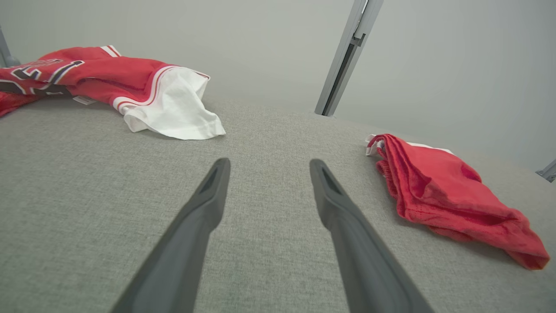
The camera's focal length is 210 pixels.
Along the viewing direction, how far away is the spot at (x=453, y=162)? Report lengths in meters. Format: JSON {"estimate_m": 0.247}
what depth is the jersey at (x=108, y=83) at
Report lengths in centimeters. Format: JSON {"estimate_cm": 26.1}
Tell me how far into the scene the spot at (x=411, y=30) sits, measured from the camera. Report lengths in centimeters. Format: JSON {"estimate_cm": 58.3}
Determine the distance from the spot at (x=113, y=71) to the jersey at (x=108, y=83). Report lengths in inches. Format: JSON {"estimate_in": 0.7}
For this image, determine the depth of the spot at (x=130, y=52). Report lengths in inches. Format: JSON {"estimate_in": 24.1}
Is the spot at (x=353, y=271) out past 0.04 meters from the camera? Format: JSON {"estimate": true}
